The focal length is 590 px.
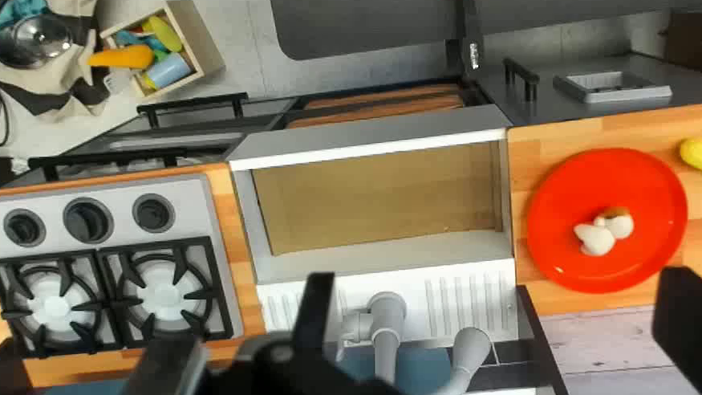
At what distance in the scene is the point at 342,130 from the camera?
2.756 ft

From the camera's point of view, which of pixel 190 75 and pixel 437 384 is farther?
pixel 190 75

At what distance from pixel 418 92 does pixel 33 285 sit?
705 mm

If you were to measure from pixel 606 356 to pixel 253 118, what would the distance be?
72.1 centimetres

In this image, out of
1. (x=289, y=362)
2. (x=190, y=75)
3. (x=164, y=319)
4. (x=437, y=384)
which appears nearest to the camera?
(x=289, y=362)

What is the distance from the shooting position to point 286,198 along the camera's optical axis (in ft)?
2.674

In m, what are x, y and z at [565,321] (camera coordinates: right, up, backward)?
(0.274, -0.159, -0.726)

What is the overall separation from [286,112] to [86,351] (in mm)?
507

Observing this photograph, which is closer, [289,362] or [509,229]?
[289,362]

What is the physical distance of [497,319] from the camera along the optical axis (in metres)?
0.749

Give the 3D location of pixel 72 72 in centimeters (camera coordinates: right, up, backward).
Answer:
(-53.0, 23.7, -119.3)

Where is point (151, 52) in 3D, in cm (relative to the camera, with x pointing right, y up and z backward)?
(-37.3, 27.1, -116.1)

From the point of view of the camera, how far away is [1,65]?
3.798 feet

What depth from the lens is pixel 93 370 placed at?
82.3 centimetres

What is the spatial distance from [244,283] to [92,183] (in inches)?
8.68

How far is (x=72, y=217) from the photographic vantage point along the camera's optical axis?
0.744 metres

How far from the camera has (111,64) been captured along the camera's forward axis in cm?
116.5

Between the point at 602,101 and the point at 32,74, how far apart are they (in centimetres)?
101.3

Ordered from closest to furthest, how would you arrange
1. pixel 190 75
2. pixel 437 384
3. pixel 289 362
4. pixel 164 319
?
pixel 289 362 < pixel 437 384 < pixel 164 319 < pixel 190 75

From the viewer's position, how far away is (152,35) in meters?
1.163

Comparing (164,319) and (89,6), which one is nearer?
(164,319)

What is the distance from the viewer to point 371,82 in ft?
4.163

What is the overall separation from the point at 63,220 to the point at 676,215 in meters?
0.738
